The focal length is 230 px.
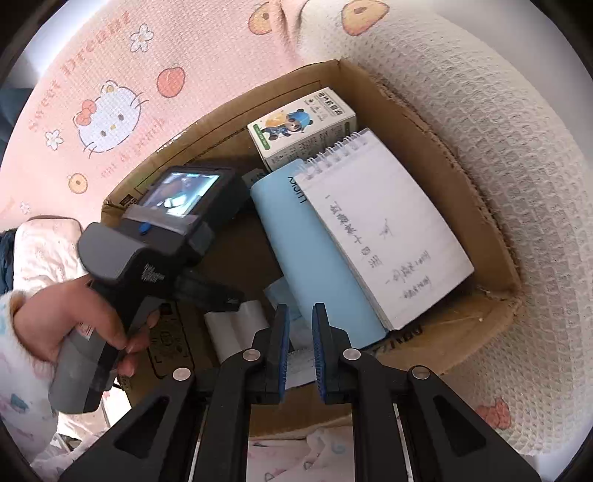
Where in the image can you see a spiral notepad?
[381,230]

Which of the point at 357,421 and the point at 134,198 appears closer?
the point at 357,421

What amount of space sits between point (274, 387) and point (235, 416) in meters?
0.02

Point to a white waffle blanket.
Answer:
[500,185]

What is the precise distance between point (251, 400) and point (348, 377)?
34 mm

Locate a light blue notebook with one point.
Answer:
(315, 260)

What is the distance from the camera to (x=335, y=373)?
0.232ft

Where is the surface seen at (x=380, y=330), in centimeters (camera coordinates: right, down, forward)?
(5.8, 5.5, 14.2)

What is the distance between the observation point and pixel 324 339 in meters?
0.09

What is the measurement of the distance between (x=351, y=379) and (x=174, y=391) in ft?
0.19

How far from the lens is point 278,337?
89mm

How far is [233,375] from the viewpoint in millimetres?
65

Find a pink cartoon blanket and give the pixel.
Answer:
(111, 111)

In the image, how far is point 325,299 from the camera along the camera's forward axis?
0.15 m

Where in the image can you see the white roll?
(237, 323)

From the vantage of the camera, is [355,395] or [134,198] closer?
[355,395]

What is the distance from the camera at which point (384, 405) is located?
0.165 ft

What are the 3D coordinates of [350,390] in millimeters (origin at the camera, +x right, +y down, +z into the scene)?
(18, 47, 64)

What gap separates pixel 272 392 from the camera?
0.208 feet

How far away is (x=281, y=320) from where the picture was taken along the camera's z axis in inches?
4.04

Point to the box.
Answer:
(463,178)
